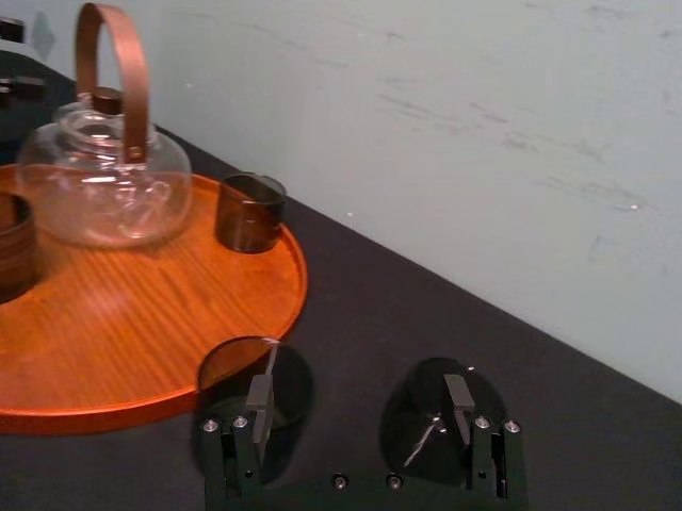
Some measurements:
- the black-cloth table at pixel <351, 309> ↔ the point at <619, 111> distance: 29.7 centimetres
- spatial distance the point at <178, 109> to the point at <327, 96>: 25.8 centimetres
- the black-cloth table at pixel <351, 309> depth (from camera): 39.7 centimetres
